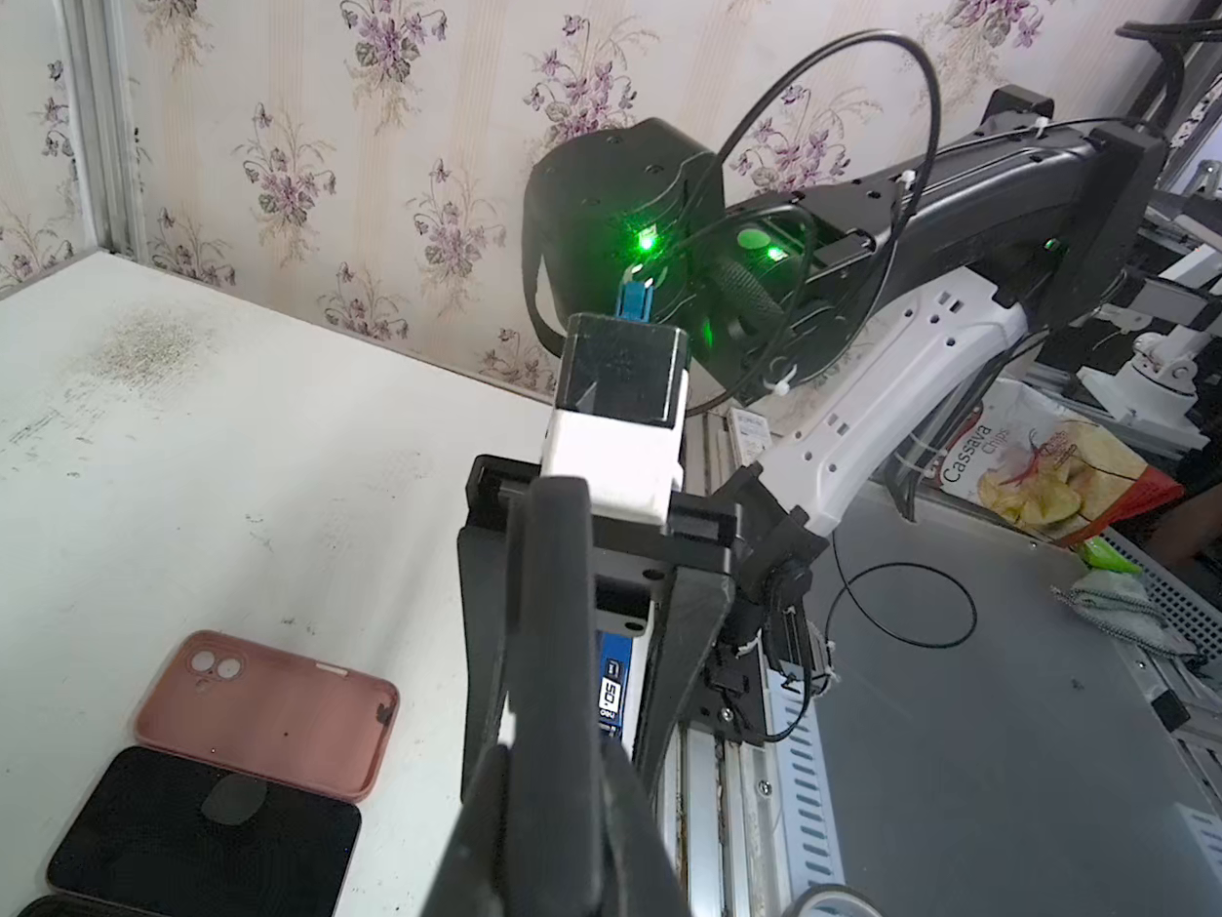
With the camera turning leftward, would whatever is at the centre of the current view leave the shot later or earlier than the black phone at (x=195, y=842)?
earlier
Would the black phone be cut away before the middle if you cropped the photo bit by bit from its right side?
no
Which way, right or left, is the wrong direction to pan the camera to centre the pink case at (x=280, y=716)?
right
